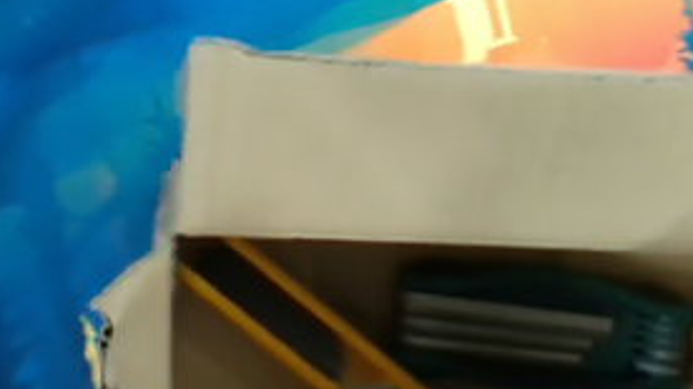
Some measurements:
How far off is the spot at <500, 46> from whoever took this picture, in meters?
0.45 m, roughly.

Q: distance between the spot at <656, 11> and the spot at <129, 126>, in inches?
roughly 8 in

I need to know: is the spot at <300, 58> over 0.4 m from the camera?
no

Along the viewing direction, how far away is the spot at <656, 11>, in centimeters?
46 cm or so.

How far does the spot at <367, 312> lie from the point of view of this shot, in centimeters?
Around 44 cm.

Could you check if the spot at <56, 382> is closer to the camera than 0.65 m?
yes

